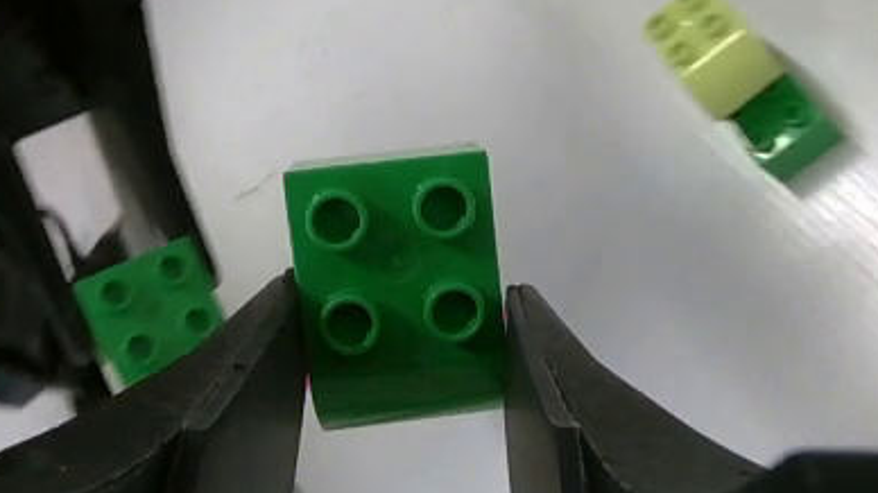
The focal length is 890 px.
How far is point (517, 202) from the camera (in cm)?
46.0
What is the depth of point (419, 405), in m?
0.142
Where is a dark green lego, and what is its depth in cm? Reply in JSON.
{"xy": [392, 236], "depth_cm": 13.6}
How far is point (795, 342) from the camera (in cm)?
35.5
